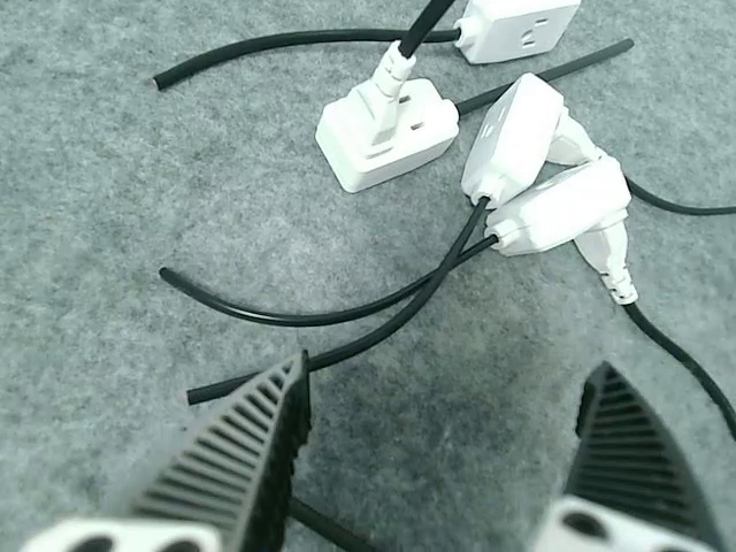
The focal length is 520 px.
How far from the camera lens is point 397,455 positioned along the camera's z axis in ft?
0.57

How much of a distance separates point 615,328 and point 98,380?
7.62 inches

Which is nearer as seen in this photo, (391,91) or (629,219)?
(391,91)

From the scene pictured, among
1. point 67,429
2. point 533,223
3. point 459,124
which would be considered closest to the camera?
point 67,429

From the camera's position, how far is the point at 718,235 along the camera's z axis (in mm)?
249

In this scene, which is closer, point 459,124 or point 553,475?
point 553,475

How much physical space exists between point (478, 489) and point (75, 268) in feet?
0.50

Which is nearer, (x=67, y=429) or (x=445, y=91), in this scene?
(x=67, y=429)

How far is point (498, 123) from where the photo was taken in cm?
20.2

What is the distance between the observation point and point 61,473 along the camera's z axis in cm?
14.8

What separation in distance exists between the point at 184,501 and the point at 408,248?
13.5 cm

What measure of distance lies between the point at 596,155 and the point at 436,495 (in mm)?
149

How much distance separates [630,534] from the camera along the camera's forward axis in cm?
6.9

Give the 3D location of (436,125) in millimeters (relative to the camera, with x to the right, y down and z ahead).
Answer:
(27, -58, 197)

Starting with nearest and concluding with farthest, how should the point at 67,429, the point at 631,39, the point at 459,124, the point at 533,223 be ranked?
1. the point at 67,429
2. the point at 533,223
3. the point at 459,124
4. the point at 631,39

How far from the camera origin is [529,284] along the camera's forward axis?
21.0 cm

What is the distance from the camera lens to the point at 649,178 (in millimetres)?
247

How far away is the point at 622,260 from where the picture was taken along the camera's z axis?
0.21 meters

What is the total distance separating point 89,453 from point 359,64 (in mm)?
176

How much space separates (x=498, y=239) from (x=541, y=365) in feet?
0.17

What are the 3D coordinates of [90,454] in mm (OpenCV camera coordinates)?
(-80, 52, 152)

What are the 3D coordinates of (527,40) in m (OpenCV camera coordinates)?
(0.073, -0.107, 0.234)

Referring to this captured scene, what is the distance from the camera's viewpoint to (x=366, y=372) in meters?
0.18
